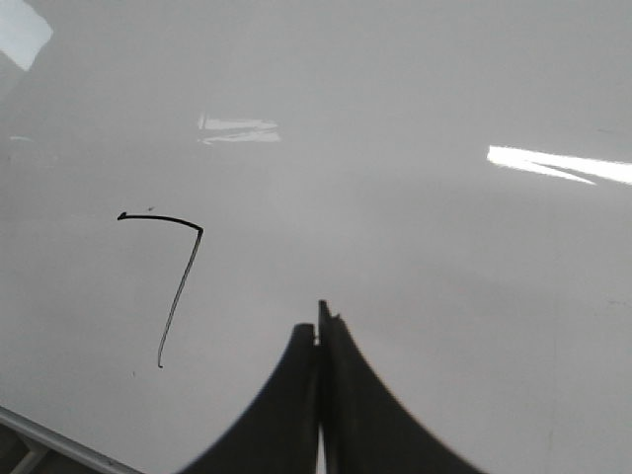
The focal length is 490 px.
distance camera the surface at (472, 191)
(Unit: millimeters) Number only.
328
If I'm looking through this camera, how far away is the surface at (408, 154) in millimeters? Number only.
344
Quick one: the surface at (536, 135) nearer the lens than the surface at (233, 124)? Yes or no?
yes
